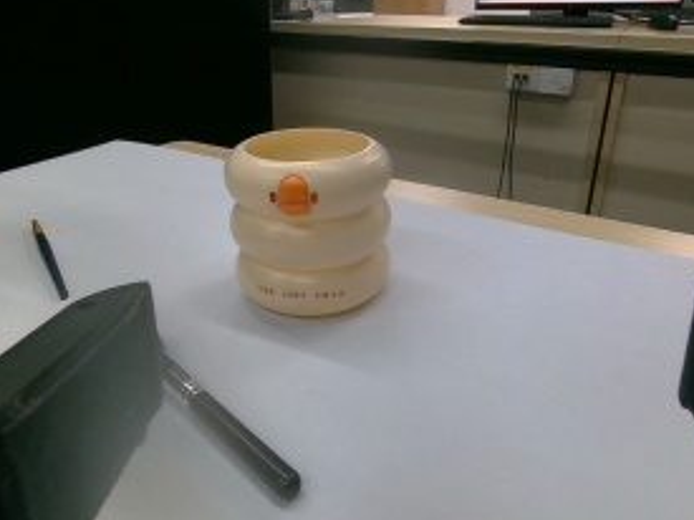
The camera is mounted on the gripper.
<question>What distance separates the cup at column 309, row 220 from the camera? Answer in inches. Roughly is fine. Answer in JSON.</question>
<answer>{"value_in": 12}</answer>
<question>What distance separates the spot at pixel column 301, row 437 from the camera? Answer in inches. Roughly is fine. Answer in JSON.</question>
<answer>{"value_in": 10}</answer>
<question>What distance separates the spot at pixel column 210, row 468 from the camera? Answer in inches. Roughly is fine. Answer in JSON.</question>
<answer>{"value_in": 9}</answer>
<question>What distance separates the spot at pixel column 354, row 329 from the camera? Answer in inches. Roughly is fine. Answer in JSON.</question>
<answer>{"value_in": 13}</answer>
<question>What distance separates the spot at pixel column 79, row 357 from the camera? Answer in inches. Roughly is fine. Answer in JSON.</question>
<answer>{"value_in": 3}</answer>
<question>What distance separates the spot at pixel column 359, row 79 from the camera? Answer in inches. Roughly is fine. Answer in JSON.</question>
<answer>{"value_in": 66}</answer>
